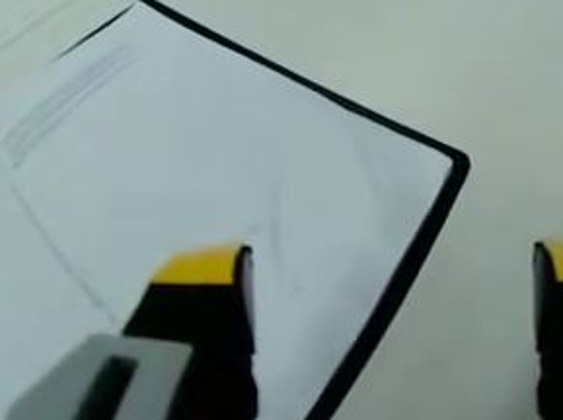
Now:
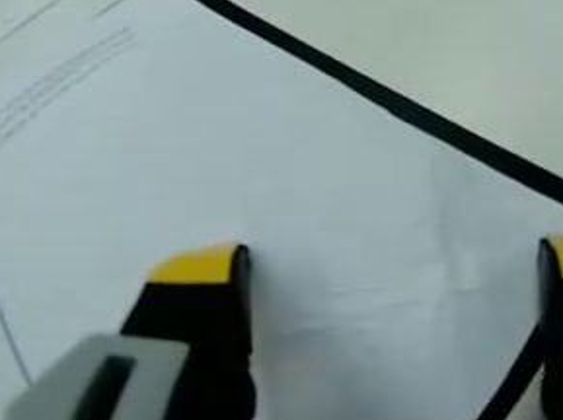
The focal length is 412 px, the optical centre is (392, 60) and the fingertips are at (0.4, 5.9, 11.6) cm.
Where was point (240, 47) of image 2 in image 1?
[224, 62]
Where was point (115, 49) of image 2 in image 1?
[117, 66]
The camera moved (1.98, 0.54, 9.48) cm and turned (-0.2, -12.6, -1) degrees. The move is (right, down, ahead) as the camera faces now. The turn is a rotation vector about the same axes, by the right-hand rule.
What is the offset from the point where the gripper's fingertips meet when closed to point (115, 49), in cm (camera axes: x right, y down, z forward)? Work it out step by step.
Match in image 1: (117, 66)
Lens distortion: large, but it has little effect on this depth
Without the rotation = (117, 66) rotated by (0.2, 12.6, 1) degrees = (233, 60)
Shift in x = 233 - 115 = 118 px
Pixels from centre = 233 - 392 = -159 px
Depth = (focal length × move right - pixels from centre × move ahead) / shift = (412 × 1.98 - (-159) × 9.48) / 118 = (815.76 - (-1507.32)) / 118 = 2323.08 / 118 = 19.7 cm
Right of the camera ≈ -15.9 cm
Down from the camera ≈ -0.6 cm
Offset = (right, down, depth) - fingertips = (-15.9, -0.6, 19.7) - (0.4, 5.9, 11.6) = (-16.3, -6.5, 8.1) cm
Would closing now pinch that exact spot? no
